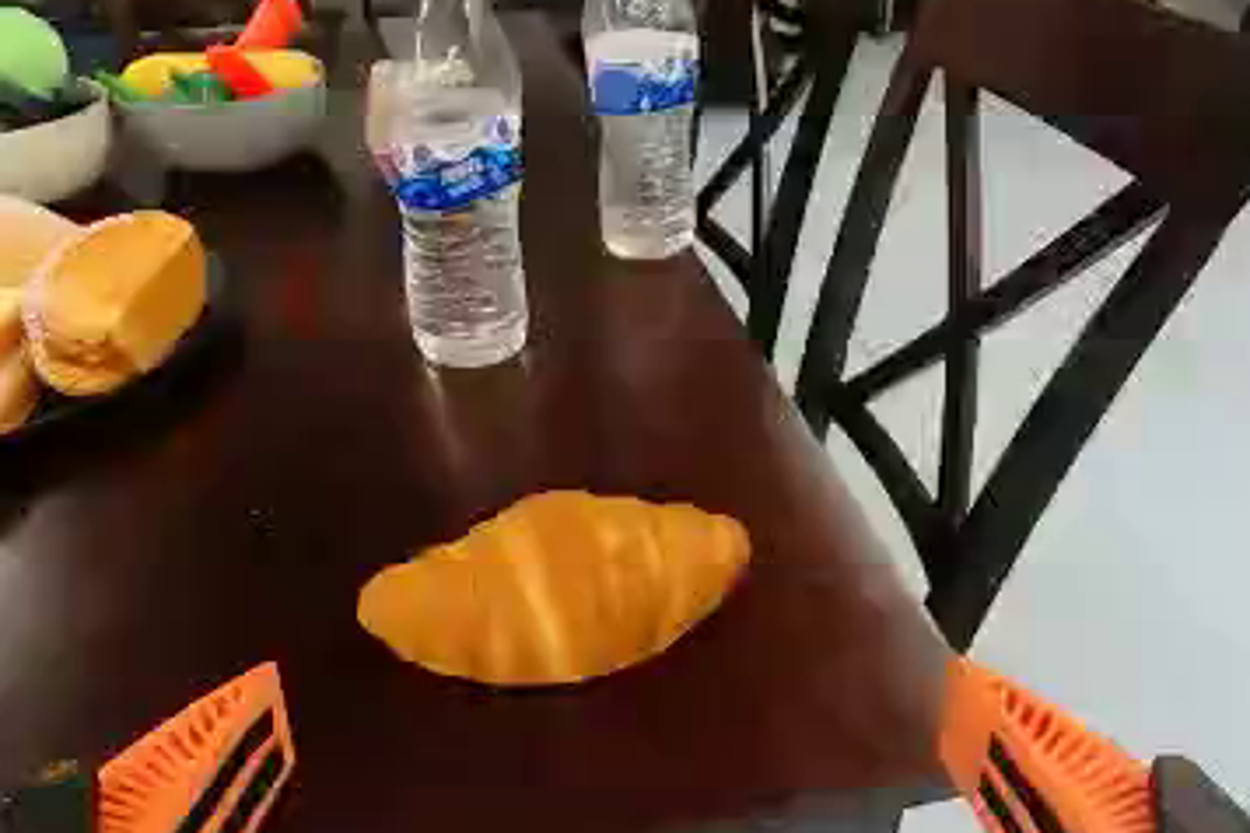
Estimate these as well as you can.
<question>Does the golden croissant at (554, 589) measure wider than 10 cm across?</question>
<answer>no</answer>
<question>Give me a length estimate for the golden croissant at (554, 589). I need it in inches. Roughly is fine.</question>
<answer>5</answer>
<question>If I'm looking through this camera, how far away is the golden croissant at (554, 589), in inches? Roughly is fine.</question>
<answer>11</answer>
